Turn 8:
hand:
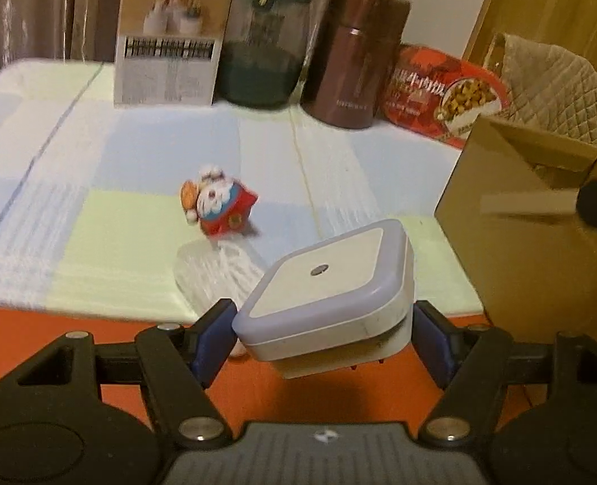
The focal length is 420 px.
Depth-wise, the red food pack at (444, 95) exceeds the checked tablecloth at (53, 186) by 22.9cm.
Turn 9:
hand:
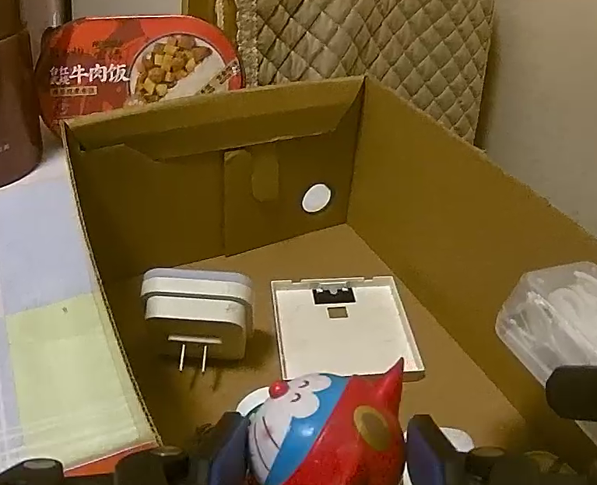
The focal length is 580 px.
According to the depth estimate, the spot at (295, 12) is 64.9cm from the camera.
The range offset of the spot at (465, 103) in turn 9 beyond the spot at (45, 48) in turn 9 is 31.9cm.
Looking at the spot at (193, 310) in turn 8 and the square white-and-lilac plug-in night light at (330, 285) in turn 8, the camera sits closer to the square white-and-lilac plug-in night light at (330, 285) in turn 8.
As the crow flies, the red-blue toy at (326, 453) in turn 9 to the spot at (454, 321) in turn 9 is 26.2cm.
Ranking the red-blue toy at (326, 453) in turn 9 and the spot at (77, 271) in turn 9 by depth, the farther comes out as the spot at (77, 271) in turn 9.
